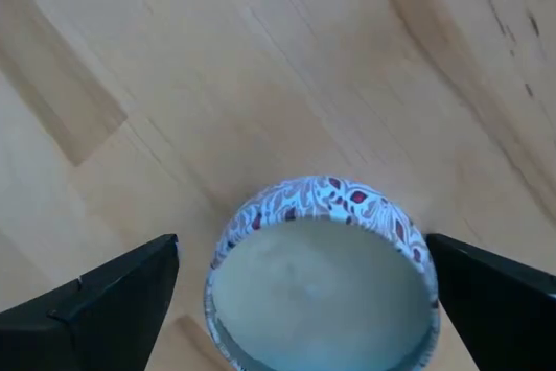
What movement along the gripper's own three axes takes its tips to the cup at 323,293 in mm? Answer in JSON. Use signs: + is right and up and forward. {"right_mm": 3, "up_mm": -8, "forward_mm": -14}
